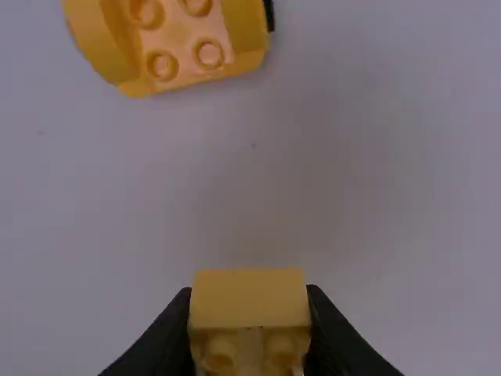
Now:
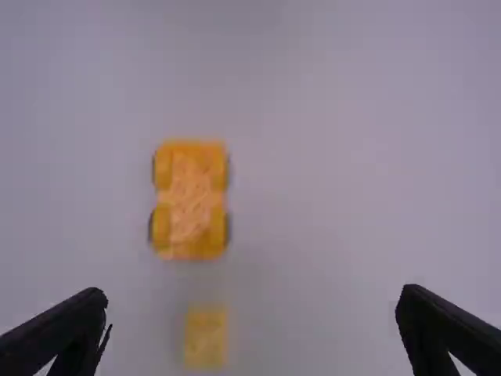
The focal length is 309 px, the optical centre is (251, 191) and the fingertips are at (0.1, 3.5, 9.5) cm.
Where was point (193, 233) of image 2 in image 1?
[179, 21]
